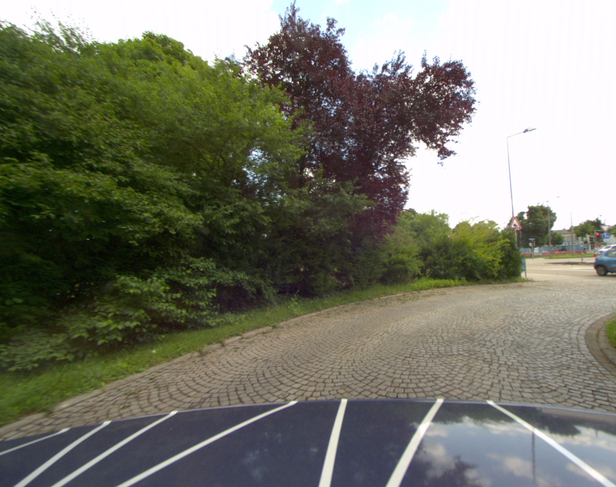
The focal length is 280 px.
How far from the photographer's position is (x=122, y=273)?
5724mm

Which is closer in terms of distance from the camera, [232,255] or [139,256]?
[139,256]

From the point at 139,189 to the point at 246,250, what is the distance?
11.4ft

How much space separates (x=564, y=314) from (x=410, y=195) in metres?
8.22

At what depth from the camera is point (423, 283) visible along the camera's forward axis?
14294 mm

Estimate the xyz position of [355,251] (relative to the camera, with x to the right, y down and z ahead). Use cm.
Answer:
(211, 34, 1182)

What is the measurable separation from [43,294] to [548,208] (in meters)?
76.5

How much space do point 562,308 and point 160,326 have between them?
1136 cm

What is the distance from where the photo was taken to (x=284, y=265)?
30.9 feet

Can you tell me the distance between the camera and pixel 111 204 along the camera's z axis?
4.36 meters

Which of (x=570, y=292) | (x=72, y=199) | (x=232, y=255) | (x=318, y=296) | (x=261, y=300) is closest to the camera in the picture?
(x=72, y=199)

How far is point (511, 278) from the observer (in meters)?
13.9

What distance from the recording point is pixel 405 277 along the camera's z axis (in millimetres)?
13137

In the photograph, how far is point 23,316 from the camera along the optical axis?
4.41m

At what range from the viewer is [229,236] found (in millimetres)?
6797

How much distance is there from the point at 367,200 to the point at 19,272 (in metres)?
9.99

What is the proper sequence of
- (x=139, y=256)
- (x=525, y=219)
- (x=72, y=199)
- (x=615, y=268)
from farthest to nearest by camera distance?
(x=525, y=219) → (x=615, y=268) → (x=139, y=256) → (x=72, y=199)

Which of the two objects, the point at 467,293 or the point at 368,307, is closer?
the point at 368,307

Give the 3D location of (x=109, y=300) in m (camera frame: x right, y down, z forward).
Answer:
(-3.41, 1.02, 5.46)

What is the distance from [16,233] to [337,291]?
9424mm

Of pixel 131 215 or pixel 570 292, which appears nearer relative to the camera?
pixel 131 215

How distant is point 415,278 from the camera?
14.4 metres

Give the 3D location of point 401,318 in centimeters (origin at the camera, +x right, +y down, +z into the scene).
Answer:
(285, 224, 810)
